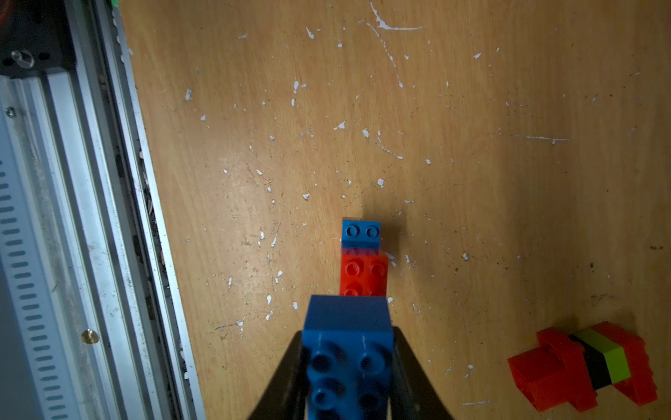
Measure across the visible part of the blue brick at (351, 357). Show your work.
Actual span ≈ 2.6 cm
Endpoints: (310, 357), (390, 357)
Span in the image = 390 - 310 = 80 px
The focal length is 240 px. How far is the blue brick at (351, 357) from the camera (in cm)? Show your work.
Depth = focal length * actual span / span in the image = 240 * 2.6 / 80 = 7.8 cm
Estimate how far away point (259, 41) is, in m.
0.231
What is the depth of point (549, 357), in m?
0.243
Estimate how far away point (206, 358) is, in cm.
26.4
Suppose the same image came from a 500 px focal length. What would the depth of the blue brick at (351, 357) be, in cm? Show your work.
Depth = focal length * actual span / span in the image = 500 * 2.6 / 80 = 16.2 cm
